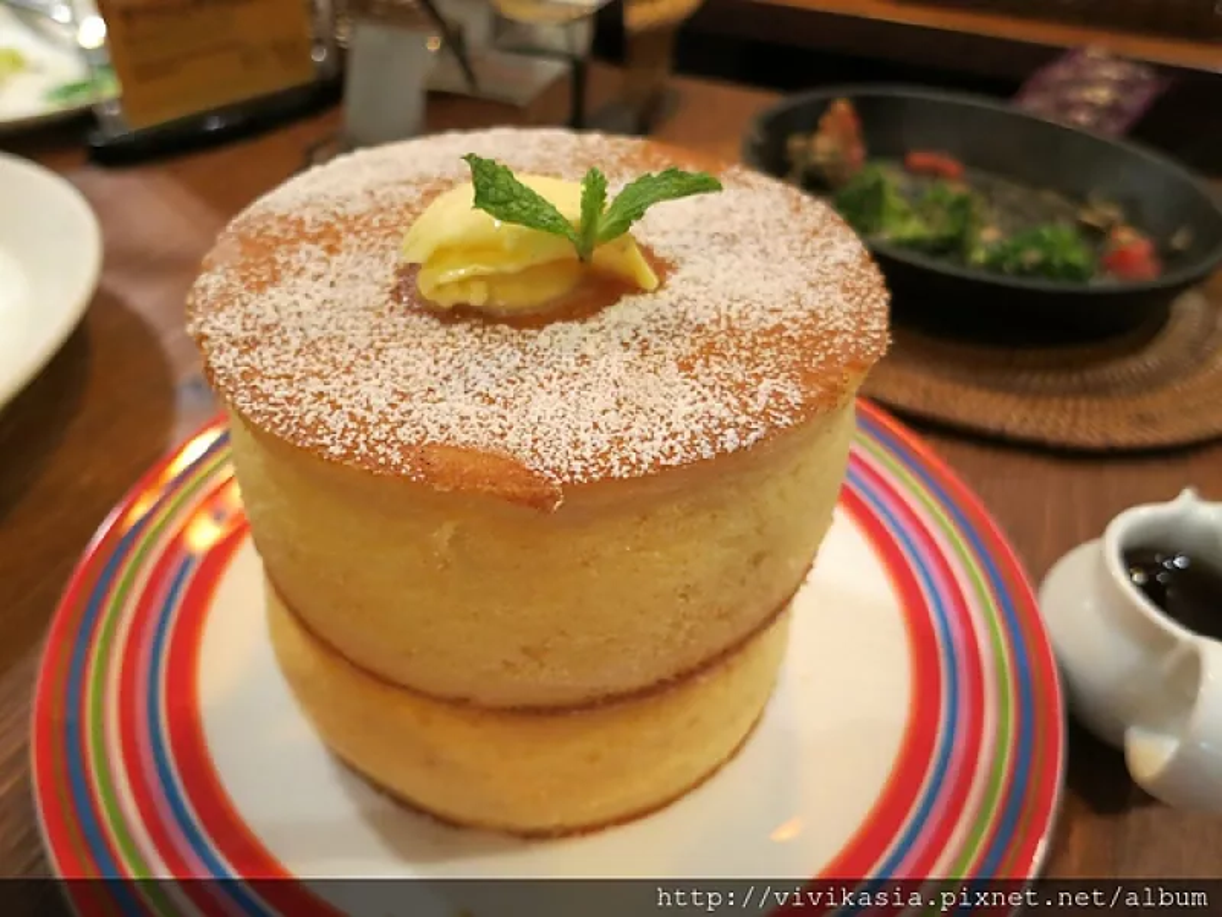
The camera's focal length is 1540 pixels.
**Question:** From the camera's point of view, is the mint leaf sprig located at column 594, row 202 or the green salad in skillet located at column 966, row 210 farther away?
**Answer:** the green salad in skillet

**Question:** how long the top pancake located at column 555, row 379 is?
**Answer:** about 12.9 centimetres

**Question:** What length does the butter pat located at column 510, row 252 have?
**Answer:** about 4.7 centimetres

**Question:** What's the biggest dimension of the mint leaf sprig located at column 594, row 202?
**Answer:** about 4.6 centimetres

